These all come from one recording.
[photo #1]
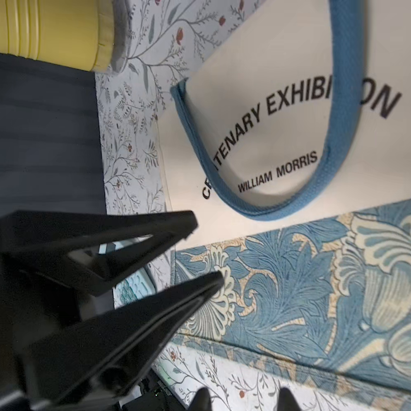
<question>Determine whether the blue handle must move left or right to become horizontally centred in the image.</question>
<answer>Left</answer>
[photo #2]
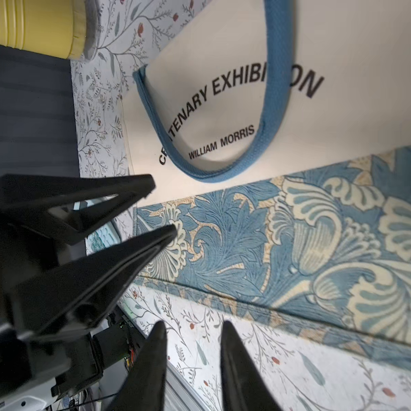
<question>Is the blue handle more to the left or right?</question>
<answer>Right</answer>
